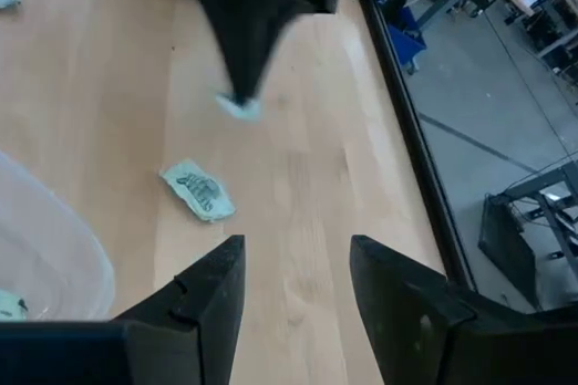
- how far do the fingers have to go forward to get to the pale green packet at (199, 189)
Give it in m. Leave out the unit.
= 0.138
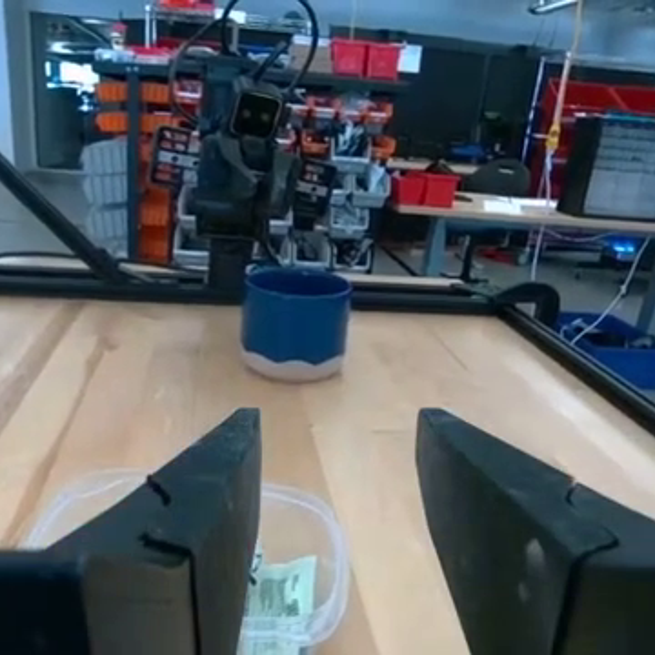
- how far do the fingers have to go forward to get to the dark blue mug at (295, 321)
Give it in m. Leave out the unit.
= 0.399
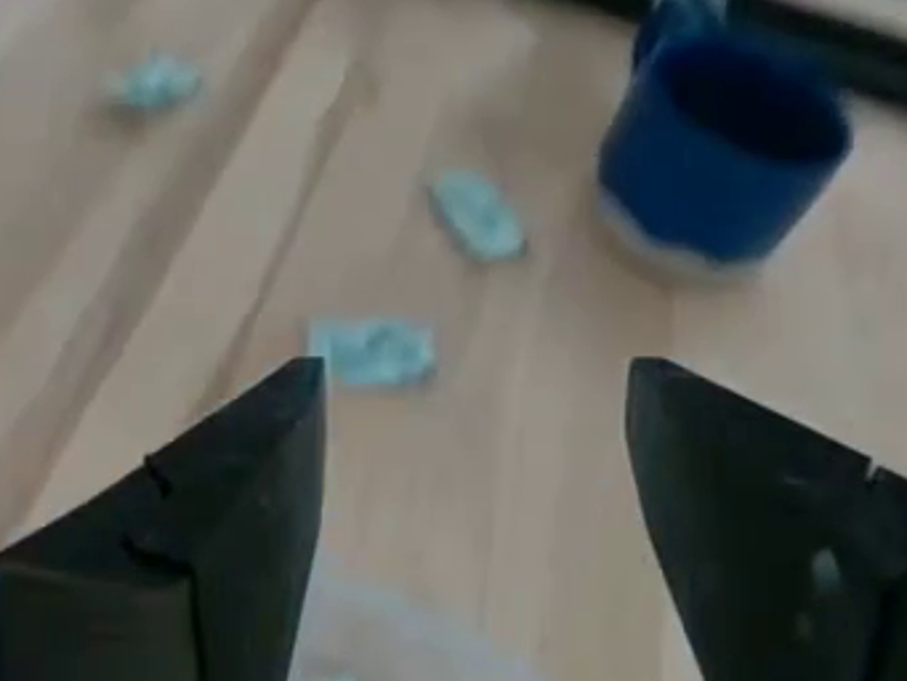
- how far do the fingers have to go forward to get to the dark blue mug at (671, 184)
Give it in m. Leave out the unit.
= 0.287
